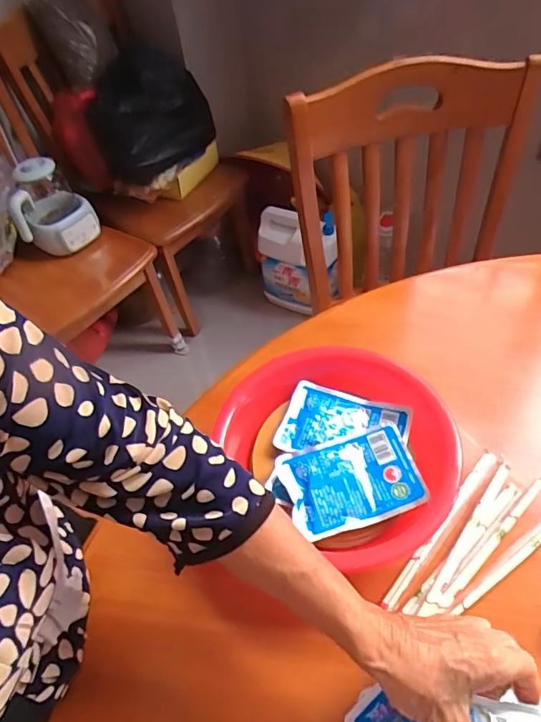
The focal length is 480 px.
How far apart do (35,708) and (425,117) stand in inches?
37.28

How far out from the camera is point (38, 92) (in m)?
1.34

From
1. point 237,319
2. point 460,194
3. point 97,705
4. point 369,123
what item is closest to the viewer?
point 97,705

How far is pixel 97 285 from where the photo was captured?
1380 millimetres

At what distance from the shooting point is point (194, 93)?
1.43 metres

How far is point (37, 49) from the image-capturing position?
1285 millimetres

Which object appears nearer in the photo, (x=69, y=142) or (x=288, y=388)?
(x=288, y=388)

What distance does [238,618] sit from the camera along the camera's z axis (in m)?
0.43

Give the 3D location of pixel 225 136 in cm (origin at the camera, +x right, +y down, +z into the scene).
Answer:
(-14.5, -71.7, 153.5)

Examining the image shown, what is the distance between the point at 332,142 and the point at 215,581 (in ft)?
2.27

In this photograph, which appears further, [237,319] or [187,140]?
[237,319]

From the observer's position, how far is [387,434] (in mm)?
479

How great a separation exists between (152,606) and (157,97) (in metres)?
1.32

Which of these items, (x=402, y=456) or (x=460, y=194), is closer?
(x=402, y=456)

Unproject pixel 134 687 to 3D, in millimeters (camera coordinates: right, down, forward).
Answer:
(-116, 280, 412)

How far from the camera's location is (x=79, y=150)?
4.540 ft

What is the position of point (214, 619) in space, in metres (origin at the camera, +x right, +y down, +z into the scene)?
(-0.051, 0.234, 0.435)

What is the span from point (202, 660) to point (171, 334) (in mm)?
1232

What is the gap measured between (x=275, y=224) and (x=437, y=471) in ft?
3.96

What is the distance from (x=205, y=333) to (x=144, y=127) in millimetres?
725

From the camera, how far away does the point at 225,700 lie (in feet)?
1.30

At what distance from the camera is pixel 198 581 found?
455 millimetres

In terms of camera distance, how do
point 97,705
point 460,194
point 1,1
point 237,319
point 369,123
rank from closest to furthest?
1. point 97,705
2. point 369,123
3. point 460,194
4. point 1,1
5. point 237,319
